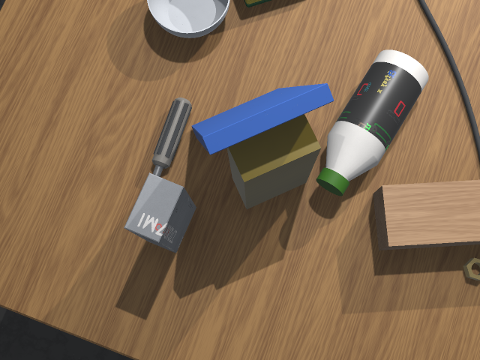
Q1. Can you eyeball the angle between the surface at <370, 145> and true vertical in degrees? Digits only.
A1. 64

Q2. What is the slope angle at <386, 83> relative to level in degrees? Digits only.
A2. 12

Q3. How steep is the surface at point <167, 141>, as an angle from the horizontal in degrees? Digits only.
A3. 7

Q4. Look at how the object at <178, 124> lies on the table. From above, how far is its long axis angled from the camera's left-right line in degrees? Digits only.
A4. 72

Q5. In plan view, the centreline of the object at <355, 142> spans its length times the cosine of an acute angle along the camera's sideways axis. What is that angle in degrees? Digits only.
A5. 57

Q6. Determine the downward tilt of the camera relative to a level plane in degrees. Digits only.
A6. 78

